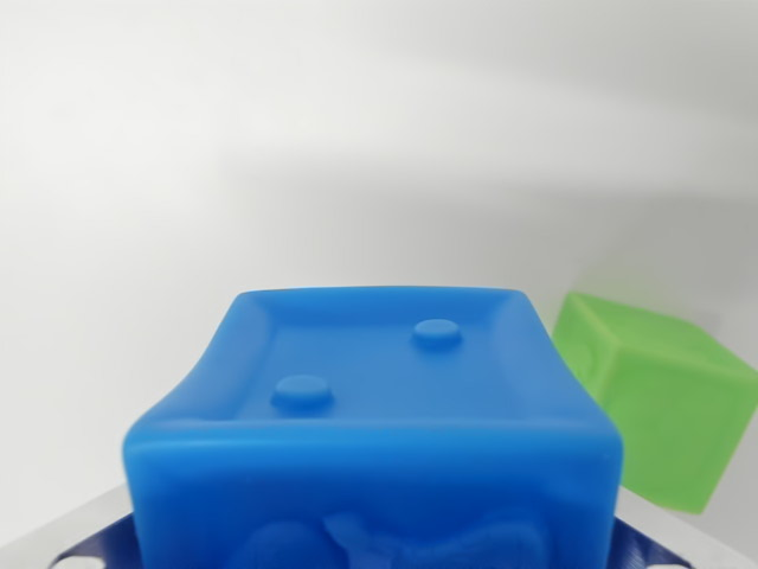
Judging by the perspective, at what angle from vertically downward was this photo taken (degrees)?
16 deg.

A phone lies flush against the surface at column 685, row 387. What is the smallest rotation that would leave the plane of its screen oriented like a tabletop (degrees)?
1 deg.

